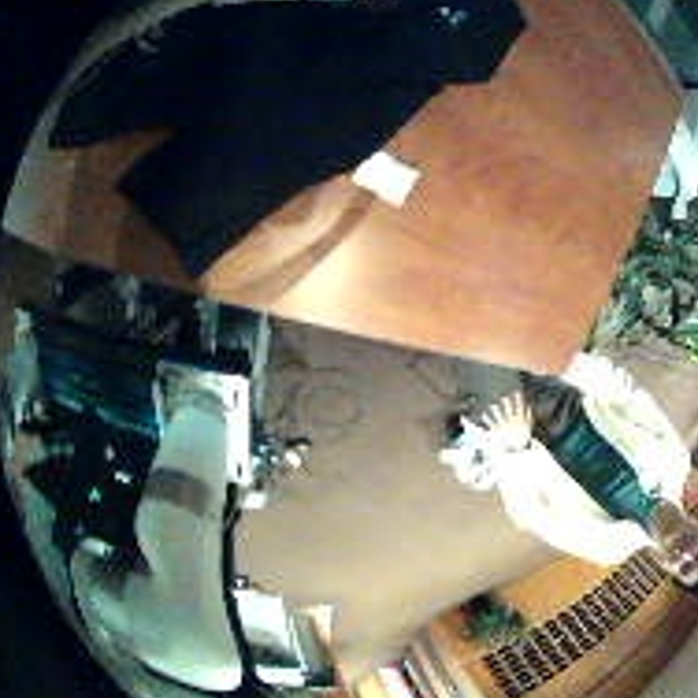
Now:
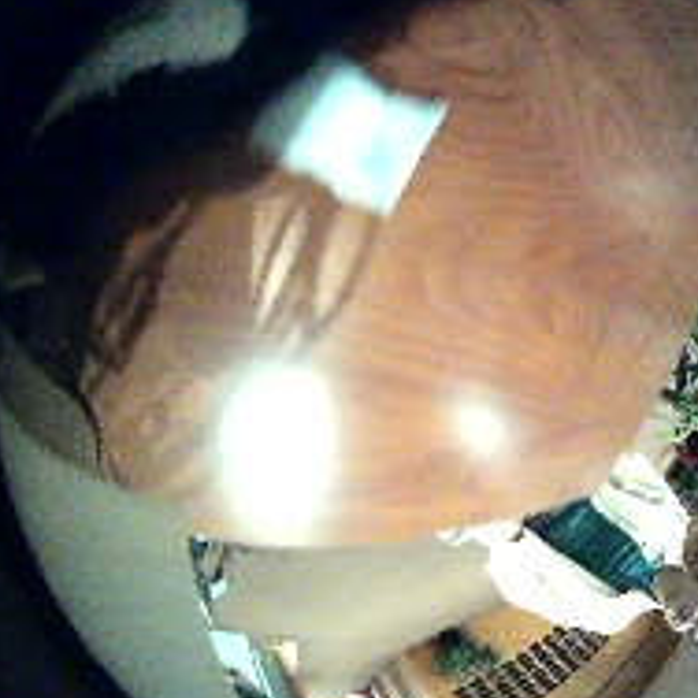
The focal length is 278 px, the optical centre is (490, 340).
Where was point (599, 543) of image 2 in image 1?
[598, 465]
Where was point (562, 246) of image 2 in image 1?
[471, 164]
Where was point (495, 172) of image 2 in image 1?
[428, 135]
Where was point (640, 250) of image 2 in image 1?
[537, 166]
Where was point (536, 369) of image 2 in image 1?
[468, 231]
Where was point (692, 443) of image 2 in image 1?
out of view
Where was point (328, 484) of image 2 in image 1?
[357, 279]
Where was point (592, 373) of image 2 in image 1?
[516, 244]
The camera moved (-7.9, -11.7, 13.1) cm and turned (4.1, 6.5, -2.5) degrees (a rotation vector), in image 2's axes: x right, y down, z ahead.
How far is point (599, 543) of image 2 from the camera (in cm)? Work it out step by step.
Match in image 1: (598, 465)
Lens distortion: too large to triangulate
Depth by eye: about 61.7 cm
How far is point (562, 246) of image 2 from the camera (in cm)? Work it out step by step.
Match in image 1: (471, 164)
Lens distortion: too large to triangulate
Depth by eye: about 13.7 cm
